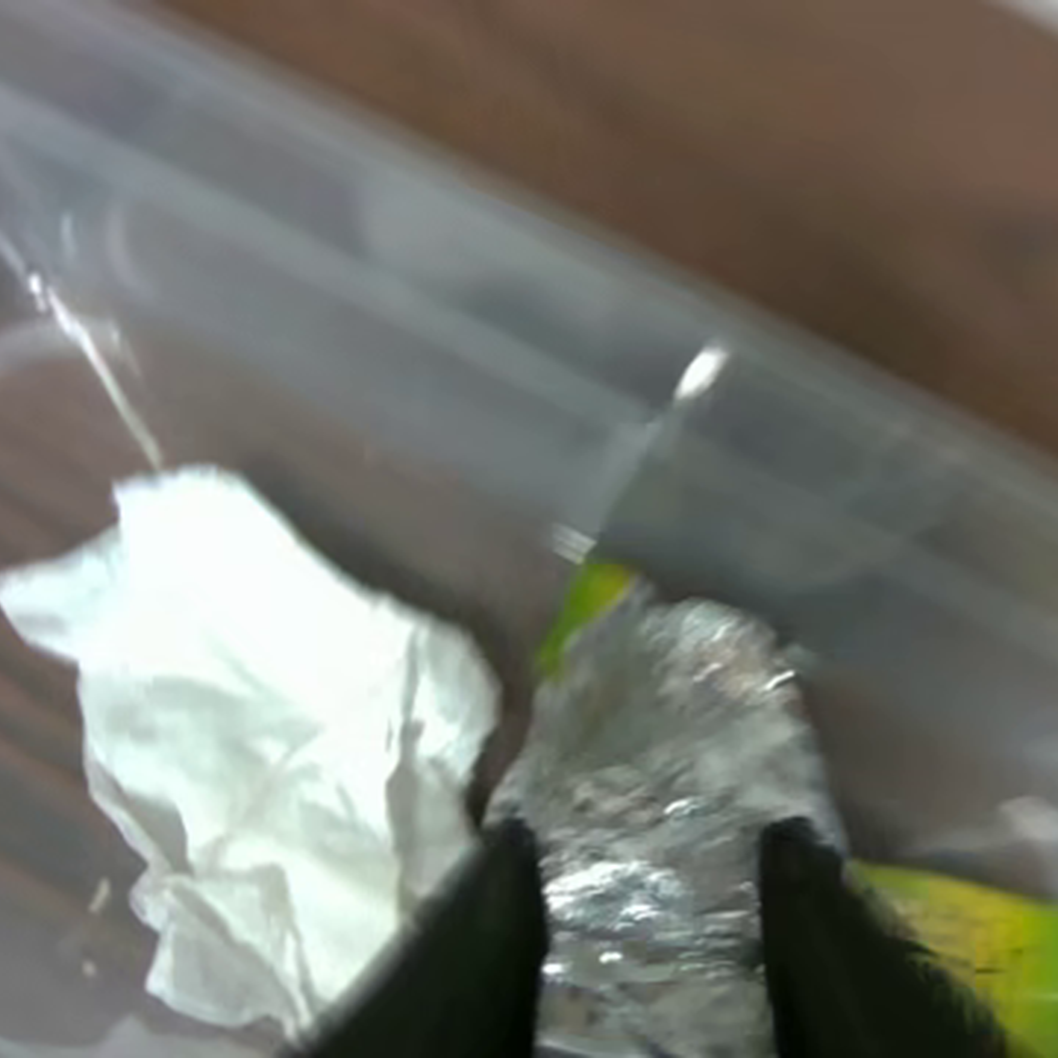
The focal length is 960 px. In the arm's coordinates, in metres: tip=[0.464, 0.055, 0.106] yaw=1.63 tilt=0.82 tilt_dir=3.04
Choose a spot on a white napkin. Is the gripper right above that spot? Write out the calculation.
White napkin: at (289, 700)
Spot straight below the gripper: (562, 874)
Offset right in the image ≈ -0.054 m
Offset up in the image ≈ 0.031 m
Image right, in the arm's axes = (cos(yaw), sin(yaw)) = (cos(1.63), sin(1.63)) = (-0.059, 0.998)
Image up, in the arm's axes = (-sin(yaw), cos(yaw)) = (-0.998, -0.059)
Move = offset right * image right + offset up * image up = -0.054 * (-0.059, 0.998) + 0.031 * (-0.998, -0.059) = (-0.028, -0.056) m
Goal = tip + move = (0.464, 0.055) + (-0.028, -0.056) = (0.436, -0.001) m
Length of the move = sqrt((-0.028)^2 + (-0.056)^2) = 0.063 m
Lined up (within 0.02 m)? 0.063 >= 0.02, so no
